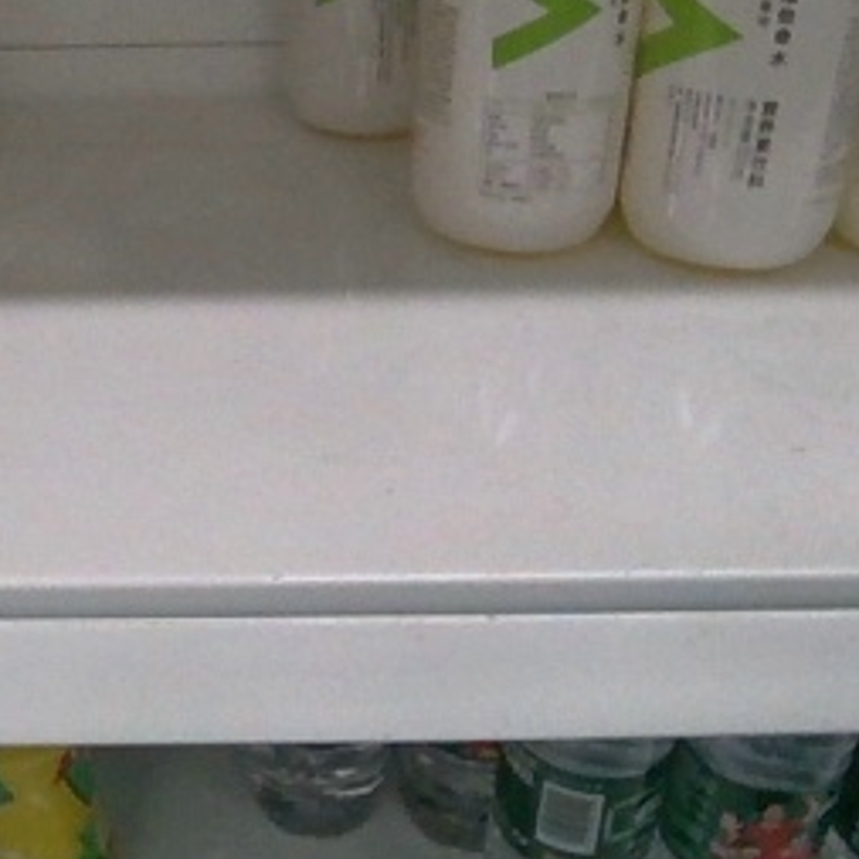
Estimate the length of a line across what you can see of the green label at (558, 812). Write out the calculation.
True size ~ 5.7 cm
Edges: (497, 805), (652, 823)
Apparent size = sqrt((652 - 497)**2 + (823 - 805)**2) = 156 px
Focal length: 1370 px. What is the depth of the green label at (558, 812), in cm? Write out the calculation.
Depth = focal length * true size / apparent size = 1370 * 5.7 / 156 = 50.1 cm
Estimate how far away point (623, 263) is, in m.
0.42
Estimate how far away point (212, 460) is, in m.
0.33
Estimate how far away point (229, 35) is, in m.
0.56
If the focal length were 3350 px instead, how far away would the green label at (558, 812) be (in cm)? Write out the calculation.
Depth = focal length * true size / apparent size = 3350 * 5.7 / 156 = 122.4 cm
